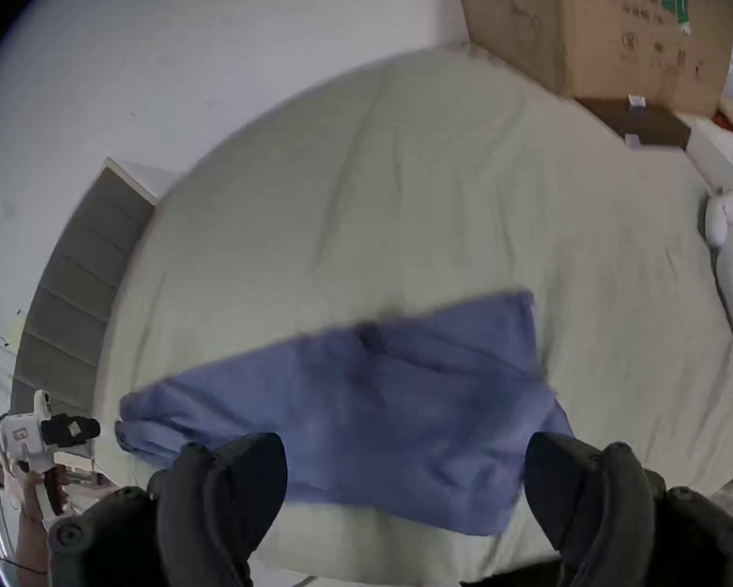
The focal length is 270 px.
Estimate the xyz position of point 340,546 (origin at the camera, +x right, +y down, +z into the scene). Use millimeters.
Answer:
(-34, 230, 179)

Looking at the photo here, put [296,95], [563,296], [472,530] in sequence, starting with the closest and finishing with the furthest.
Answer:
[472,530] < [563,296] < [296,95]

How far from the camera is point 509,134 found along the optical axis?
0.317 metres

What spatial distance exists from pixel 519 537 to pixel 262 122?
1139mm

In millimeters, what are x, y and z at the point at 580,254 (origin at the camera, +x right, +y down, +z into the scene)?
(206, -43, 209)

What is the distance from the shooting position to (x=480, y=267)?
0.805 feet

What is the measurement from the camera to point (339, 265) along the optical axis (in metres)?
0.314

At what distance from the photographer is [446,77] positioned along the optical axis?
477 millimetres

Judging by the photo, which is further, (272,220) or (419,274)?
(272,220)

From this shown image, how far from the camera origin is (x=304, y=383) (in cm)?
25.7

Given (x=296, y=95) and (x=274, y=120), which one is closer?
(x=274, y=120)

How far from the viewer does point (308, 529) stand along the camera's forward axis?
0.649 ft

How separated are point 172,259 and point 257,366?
489 mm

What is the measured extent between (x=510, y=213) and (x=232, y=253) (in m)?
0.423

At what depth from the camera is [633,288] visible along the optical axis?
0.171 metres

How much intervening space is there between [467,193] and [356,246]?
14.4 cm

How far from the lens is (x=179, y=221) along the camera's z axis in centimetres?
69.3

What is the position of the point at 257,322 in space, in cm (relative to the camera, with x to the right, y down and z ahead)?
(-13.9, 3.5, 33.0)

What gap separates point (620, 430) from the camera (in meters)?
0.130

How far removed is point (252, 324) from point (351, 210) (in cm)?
19.4

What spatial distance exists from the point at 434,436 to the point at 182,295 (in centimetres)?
51.0

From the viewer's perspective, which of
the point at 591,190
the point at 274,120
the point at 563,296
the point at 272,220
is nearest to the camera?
the point at 563,296
